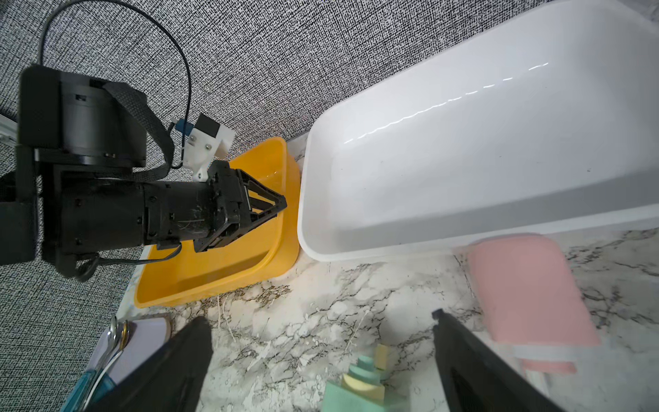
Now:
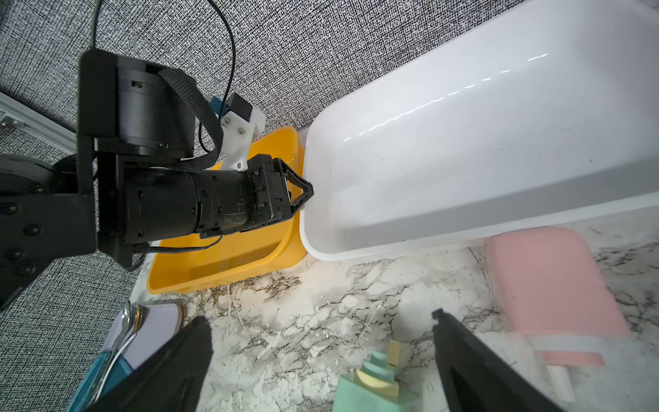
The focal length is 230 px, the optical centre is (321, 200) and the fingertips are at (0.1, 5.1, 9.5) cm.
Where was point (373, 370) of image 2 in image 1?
[360, 374]
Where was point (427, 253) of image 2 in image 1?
[412, 257]
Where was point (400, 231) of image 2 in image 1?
[396, 234]
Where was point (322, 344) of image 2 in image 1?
[311, 352]
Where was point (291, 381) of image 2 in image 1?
[282, 391]
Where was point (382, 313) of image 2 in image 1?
[370, 318]
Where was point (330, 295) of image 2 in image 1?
[319, 302]
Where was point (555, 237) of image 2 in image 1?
[532, 244]
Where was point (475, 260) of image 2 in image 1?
[457, 262]
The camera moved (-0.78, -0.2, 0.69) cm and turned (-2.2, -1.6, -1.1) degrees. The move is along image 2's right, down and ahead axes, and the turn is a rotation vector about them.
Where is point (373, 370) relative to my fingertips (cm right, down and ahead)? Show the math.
In image 1: (360, 374)
Lens distortion: small
Corrected for the turn = (360, 374) rotated by (2.2, 1.6, 1.1) degrees = (362, 362)
Shift in x = 362 - 373 = -11 px
Pixels from centre = 362 - 321 = 41 px
Depth = (focal length * move right - pixels from centre * move ahead) / shift = (230 * (-0.78) - 41 * 0.69) / (-11) = (-179.4 - 28.29) / (-11) = -207.69 / (-11) = 18.9 cm
Right of the camera ≈ 4.3 cm
Down from the camera ≈ 13.1 cm
Offset = (right, down, depth) - fingertips = (4.3, 13.1, 18.9) - (0.1, 5.1, 9.5) = (4.2, 8.0, 9.4) cm
Between the fingers? no
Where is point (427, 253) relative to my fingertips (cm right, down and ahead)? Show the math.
In image 1: (412, 257)
Lens distortion: small
Corrected for the turn = (412, 257) rotated by (2.2, 1.6, 1.1) degrees = (418, 250)
Shift in x = 418 - 427 = -9 px, too small to triangulate
Estimated depth ≈ 27.0 cm
Right of the camera ≈ 12.5 cm
Down from the camera ≈ 5.8 cm
Offset = (right, down, depth) - fingertips = (12.5, 5.8, 27.0) - (0.1, 5.1, 9.5) = (12.4, 0.7, 17.5) cm
Between the fingers? no
